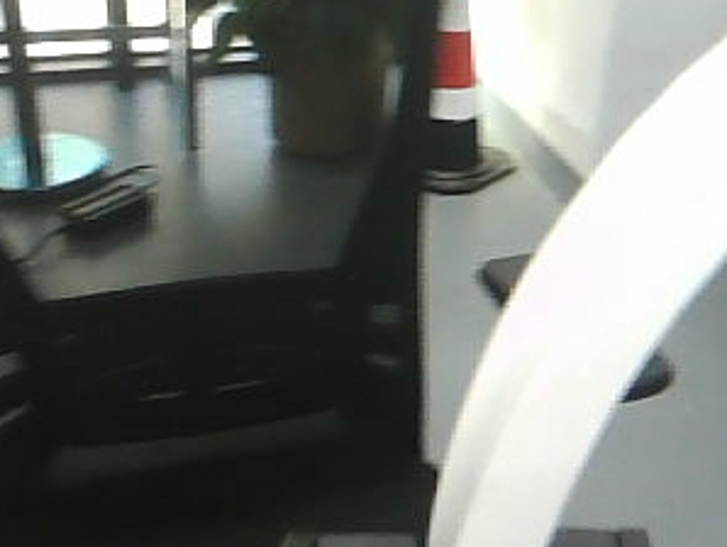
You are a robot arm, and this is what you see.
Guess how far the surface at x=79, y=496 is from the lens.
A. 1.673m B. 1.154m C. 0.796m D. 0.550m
B
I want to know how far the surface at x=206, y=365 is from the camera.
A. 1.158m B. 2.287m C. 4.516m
A
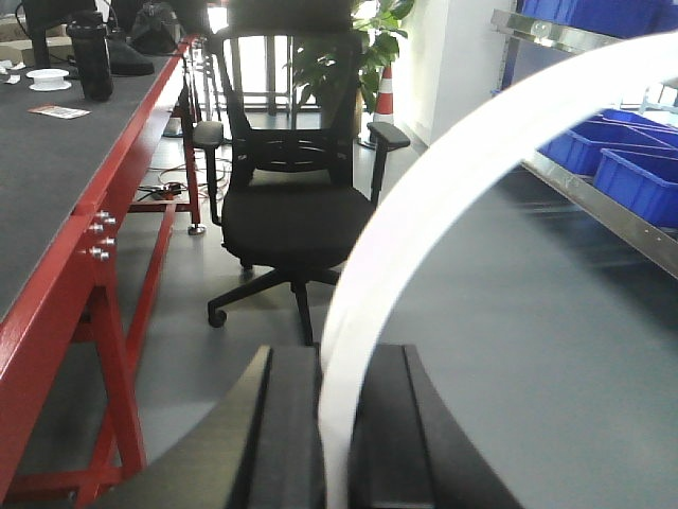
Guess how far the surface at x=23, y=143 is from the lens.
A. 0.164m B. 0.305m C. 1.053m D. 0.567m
C
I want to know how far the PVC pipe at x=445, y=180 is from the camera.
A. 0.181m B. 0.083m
B
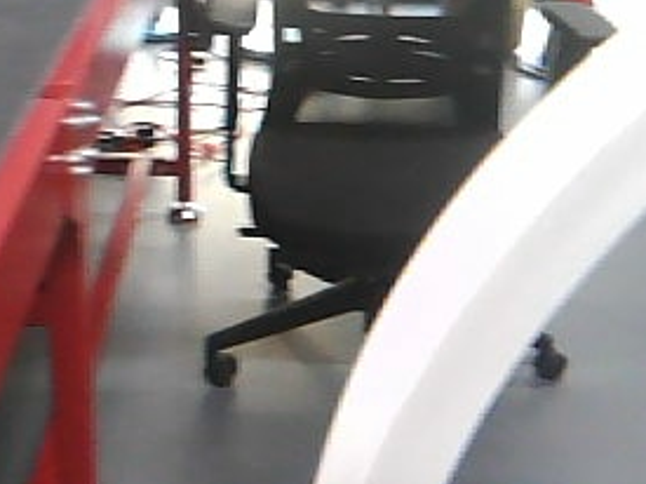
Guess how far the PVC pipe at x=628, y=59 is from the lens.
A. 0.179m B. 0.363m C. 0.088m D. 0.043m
C
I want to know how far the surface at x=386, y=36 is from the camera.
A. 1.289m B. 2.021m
B
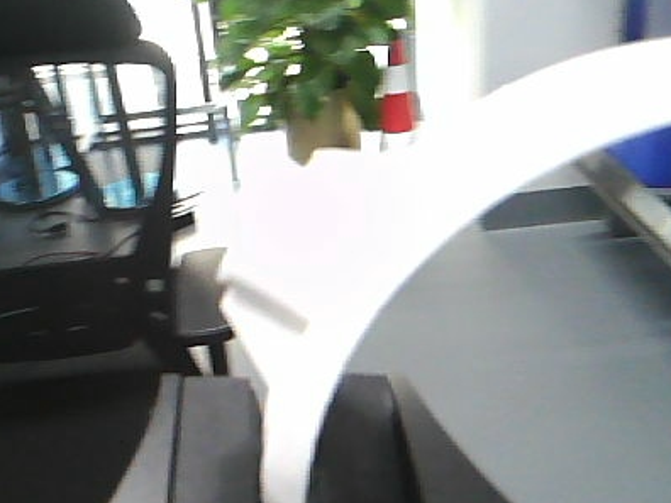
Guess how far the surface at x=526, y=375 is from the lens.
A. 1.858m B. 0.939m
A
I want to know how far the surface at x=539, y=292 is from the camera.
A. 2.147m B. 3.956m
A
